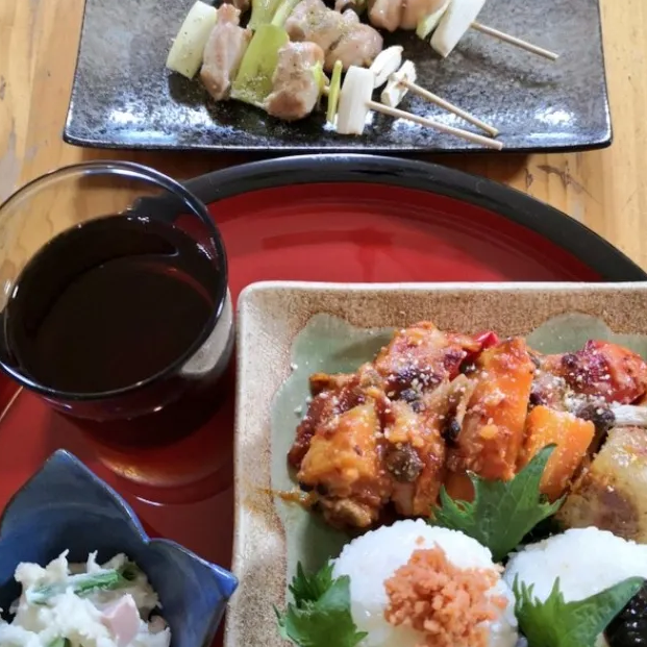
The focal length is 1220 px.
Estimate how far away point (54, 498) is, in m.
0.39
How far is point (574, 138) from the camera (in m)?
0.51
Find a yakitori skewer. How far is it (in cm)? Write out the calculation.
Pixel: (296, 72)
Edges: (176, 38), (500, 144)
Apparent size = √((500 − 176)² + (144 − 38)²) = 341 px
Physical size ≈ 14.8 cm
Depth = focal length × physical size / apparent size = 1220 × 14.8 / 341 = 53.0 cm
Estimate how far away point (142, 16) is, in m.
0.55
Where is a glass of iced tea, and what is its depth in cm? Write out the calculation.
Pixel: (106, 299)
Edges: (26, 187), (197, 423)
Apparent size = √((197 − 26)² + (423 − 187)²) = 291 px
Physical size ≈ 9.7 cm
Depth = focal length × physical size / apparent size = 1220 × 9.7 / 291 = 40.7 cm
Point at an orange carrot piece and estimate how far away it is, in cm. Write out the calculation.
Pixel: (497, 412)
Edges: (483, 479), (513, 338)
Apparent size = √((513 − 483)² + (479 − 338)²) = 144 px
Physical size ≈ 4.8 cm
Depth = focal length × physical size / apparent size = 1220 × 4.8 / 144 = 40.7 cm
